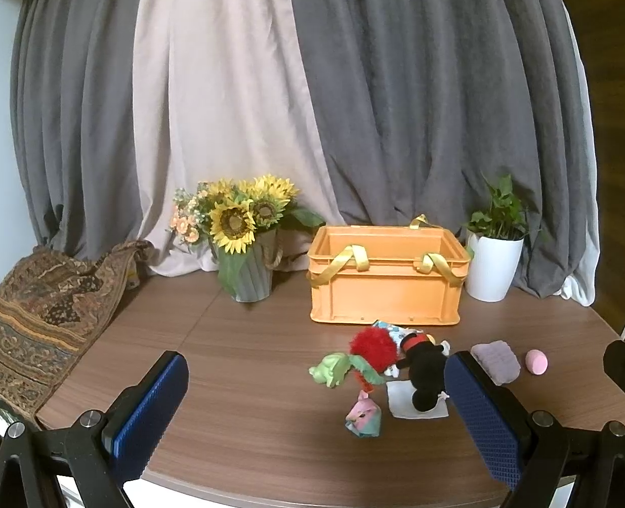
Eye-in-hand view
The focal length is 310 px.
Where in the image do you see the pink ball, and how far from the camera (in millimeters)?
(536, 362), 382 mm
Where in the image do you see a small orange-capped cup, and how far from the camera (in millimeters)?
No small orange-capped cup in view, so I can't say.
Which one is deeper in the image, pixel (383, 105) or the red fluffy toy?
Looks like pixel (383, 105).
Is there a purple folded cloth in view? Reply YES or NO.
YES
At which pixel can you see a black plush, and how far away, in millimeters?
(421, 371), 393 mm
In this picture, how far from the camera is pixel (473, 417)?
It's about 78 mm away.
